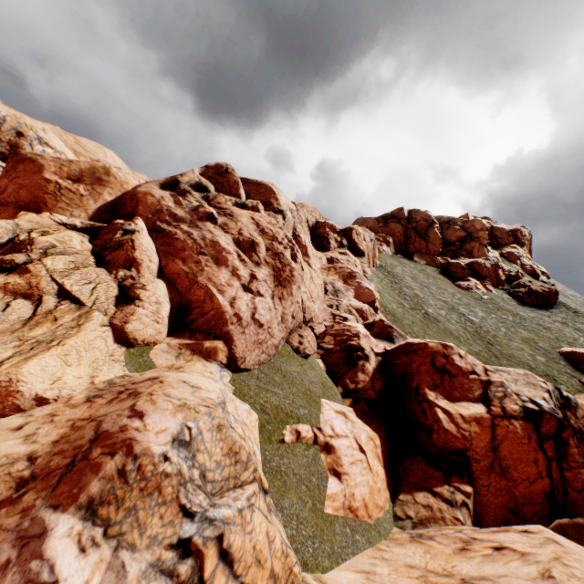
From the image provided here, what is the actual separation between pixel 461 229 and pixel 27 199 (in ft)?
249

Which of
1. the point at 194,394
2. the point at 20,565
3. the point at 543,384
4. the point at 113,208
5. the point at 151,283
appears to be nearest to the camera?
the point at 20,565

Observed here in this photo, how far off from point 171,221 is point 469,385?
14259 mm

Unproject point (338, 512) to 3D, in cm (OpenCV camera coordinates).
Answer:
(127, 607, 804)

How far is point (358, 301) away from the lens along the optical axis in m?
25.8

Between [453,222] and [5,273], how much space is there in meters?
81.8

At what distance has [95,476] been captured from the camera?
13.3 ft

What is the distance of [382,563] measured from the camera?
7.12m

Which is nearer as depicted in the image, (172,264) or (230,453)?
(230,453)

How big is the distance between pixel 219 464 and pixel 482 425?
1060 centimetres

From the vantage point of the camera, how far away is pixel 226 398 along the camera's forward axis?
688 cm

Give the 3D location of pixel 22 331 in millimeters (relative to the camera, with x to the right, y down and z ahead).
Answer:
(-6381, 939, 6910)

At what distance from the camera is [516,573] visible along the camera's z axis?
590cm

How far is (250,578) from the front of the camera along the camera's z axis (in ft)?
15.3

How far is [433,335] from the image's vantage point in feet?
106

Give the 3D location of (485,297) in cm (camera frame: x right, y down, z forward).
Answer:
(3318, 101, 4997)

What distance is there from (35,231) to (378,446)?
13.2 m

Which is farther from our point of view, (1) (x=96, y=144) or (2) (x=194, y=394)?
(1) (x=96, y=144)

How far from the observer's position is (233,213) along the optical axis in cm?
1375

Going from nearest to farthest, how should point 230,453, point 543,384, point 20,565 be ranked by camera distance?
point 20,565
point 230,453
point 543,384

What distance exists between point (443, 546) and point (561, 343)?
148 ft

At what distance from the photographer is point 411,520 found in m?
9.08

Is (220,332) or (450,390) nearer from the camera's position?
(220,332)
